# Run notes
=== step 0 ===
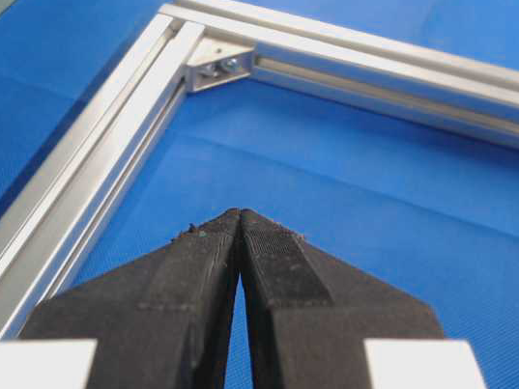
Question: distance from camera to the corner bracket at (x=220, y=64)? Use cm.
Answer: 34

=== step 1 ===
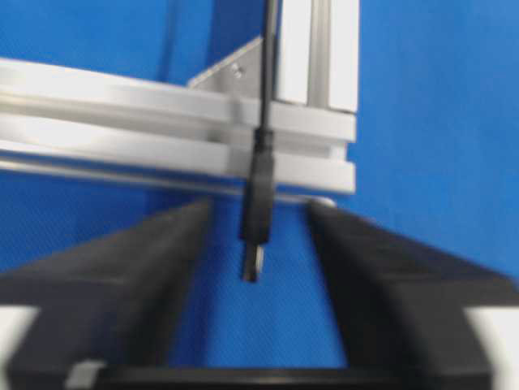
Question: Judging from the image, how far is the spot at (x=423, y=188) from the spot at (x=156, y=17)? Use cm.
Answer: 13

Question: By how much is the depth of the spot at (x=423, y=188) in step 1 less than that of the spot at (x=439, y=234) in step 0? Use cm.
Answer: 8

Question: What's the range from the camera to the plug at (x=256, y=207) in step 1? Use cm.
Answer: 16

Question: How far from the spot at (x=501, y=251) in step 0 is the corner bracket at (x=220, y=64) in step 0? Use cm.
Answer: 17

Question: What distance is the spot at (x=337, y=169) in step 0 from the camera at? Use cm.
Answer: 32

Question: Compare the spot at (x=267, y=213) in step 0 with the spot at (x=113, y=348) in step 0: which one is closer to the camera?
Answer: spot at (x=113, y=348) in step 0

